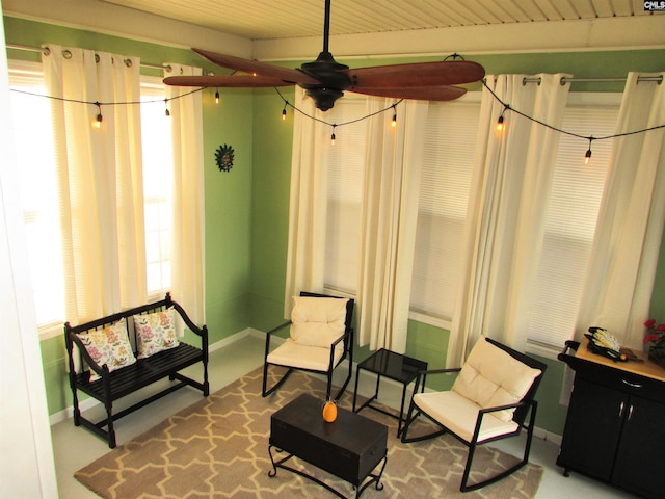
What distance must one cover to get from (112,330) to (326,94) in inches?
108

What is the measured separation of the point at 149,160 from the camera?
4066 millimetres

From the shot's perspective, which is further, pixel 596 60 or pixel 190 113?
pixel 190 113

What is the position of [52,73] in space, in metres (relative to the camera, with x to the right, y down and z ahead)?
(-1.85, -1.16, 3.20)

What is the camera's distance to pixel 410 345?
4293 millimetres

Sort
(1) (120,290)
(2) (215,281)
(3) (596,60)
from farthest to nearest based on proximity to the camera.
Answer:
(2) (215,281) > (1) (120,290) > (3) (596,60)

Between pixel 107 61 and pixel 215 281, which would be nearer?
pixel 107 61

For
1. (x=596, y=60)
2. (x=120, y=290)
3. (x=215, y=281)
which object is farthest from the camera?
(x=215, y=281)

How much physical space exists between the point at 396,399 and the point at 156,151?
9.76 ft

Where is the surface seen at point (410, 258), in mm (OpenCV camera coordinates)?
(653, 74, 4023)

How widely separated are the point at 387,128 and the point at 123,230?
89.1 inches

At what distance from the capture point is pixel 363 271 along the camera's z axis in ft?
14.1

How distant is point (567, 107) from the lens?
11.0ft

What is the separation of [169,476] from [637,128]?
3759 millimetres

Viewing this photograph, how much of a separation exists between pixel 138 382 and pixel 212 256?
1.53 m

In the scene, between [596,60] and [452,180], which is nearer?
[596,60]

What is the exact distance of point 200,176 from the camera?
430cm

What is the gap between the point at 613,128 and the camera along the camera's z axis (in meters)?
3.25

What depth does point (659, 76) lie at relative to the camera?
2934 millimetres

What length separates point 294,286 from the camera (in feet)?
15.6

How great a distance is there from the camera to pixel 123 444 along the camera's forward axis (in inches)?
136

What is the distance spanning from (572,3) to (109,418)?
393 cm

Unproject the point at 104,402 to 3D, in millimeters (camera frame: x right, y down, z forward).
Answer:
(-1586, 1066, 3361)
